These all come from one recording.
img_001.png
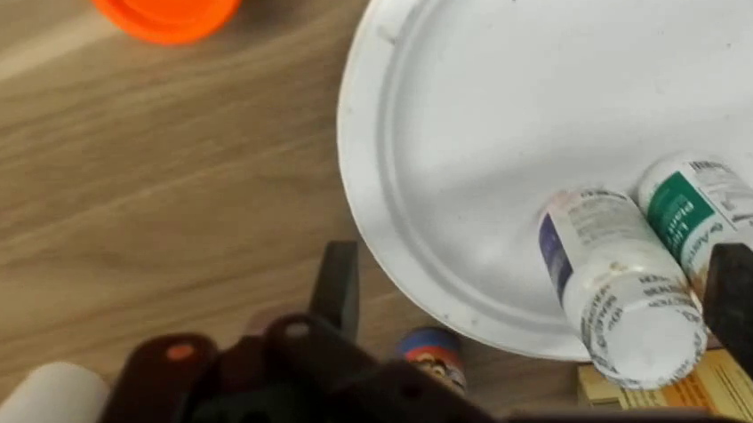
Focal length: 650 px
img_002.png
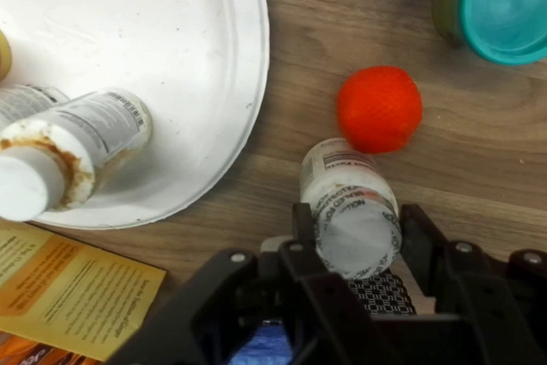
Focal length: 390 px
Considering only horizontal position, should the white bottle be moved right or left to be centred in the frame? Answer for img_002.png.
Right.

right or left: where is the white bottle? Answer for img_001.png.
Right.

